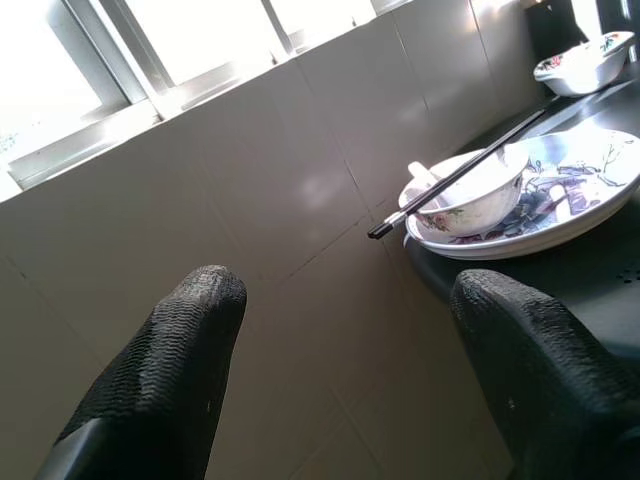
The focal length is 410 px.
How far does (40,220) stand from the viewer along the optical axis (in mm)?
367

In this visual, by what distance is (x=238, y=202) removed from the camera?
471mm

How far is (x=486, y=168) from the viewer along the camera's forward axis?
0.426 m

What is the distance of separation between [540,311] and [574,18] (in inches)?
34.63

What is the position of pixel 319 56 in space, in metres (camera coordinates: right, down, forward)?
(-0.004, -0.241, 0.524)

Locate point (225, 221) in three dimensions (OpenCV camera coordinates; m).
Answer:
(-0.110, -0.023, 0.463)

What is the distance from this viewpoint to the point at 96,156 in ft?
1.274

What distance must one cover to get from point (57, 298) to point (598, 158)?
1.742 feet

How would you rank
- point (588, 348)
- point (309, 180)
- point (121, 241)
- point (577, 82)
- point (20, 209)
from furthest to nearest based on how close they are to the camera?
point (577, 82) → point (309, 180) → point (121, 241) → point (20, 209) → point (588, 348)

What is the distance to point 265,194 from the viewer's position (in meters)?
0.489

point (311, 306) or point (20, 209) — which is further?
point (311, 306)

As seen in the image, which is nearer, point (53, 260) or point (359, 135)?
point (53, 260)

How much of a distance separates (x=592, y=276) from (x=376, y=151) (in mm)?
350

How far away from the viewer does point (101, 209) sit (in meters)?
0.393

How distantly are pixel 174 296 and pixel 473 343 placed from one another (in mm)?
65

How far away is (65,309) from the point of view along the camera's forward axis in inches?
15.04

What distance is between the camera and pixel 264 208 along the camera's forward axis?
1.607 ft

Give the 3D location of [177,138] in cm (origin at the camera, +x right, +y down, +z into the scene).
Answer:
(-15.4, -11.0, 43.0)

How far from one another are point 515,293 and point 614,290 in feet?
0.816

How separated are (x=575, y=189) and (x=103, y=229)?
0.454 metres

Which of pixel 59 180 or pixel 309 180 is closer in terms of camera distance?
pixel 59 180

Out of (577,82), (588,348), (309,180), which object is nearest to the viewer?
(588,348)

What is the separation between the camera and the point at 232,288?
0.091 metres
